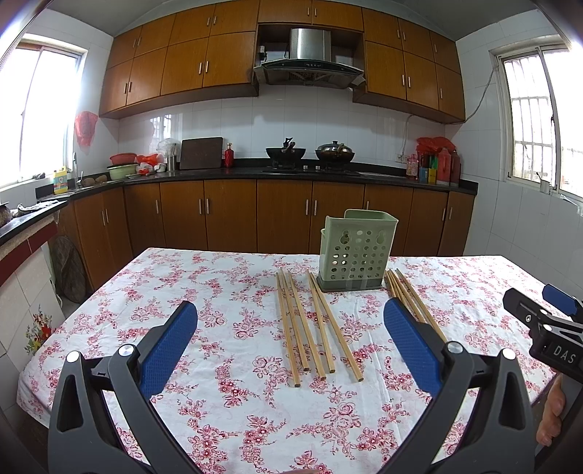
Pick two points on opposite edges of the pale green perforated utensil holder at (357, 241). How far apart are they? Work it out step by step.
Actual size ≈ 15.7 cm
Edges: (354, 290), (361, 209)
Apparent size = √((361 − 354)² + (290 − 209)²) = 81 px
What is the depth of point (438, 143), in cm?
172.6
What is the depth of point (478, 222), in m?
1.51
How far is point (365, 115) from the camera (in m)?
1.86
